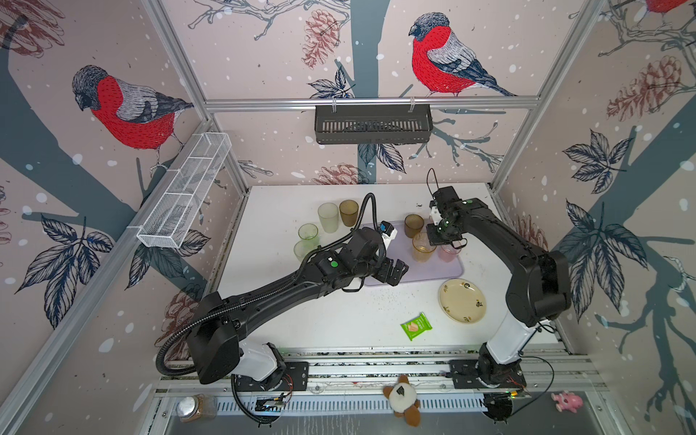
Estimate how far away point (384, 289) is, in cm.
91.0
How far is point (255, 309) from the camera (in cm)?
44.4
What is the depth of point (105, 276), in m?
0.557
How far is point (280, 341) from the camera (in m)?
0.816
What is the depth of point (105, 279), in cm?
55.2
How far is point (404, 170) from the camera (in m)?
1.217
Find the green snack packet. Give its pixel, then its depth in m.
(419, 325), 0.822 m
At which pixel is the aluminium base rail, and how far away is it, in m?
(298, 364), 0.760 m
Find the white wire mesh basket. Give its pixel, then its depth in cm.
(166, 226), 70.5 cm
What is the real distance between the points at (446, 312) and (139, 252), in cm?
90.0
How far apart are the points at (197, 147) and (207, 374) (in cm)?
71.4
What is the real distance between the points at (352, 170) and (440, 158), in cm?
39.6
